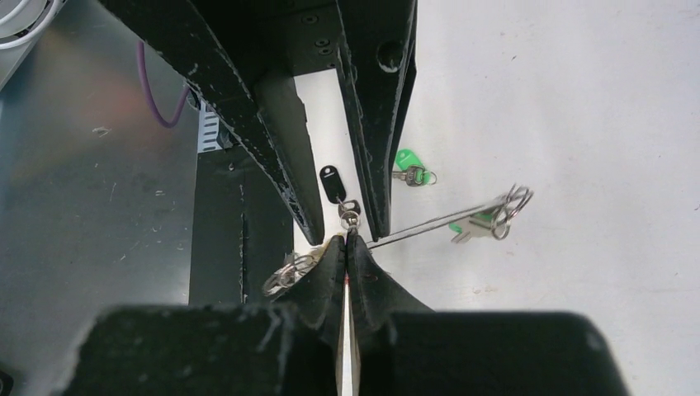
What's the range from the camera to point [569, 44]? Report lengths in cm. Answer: Approximately 40 centimetres
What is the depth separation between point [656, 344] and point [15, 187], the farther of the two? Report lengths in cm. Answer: Approximately 18 centimetres
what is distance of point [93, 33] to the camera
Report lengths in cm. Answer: Approximately 54 centimetres
